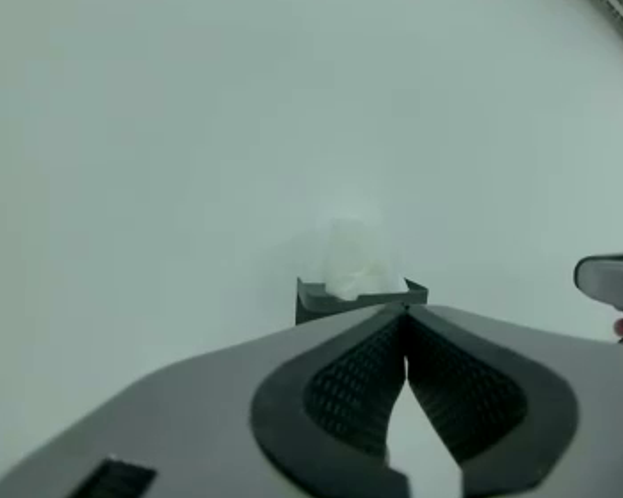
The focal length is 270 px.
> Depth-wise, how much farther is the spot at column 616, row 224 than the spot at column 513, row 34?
19.0 cm
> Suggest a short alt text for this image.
Gripper near white item in dark container
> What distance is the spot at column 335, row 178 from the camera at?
40.7 cm
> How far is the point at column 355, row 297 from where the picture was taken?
33.2 cm
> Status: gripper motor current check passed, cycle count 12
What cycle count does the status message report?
The reported cycle count is 12.
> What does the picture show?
It shows a gripper's view of a pale surface, with a soft white item poking out of a dark container just ahead of the fingers.
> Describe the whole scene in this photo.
A robot gripper with dark, textured finger pads reaches in from the bottom over a plain pale surface. Just beyond its tips is a dark grey container with a crumpled white, tissue-like item sticking out of it. A rounded grey object with a dark edge and a bit of red near it is partly visible at the right.
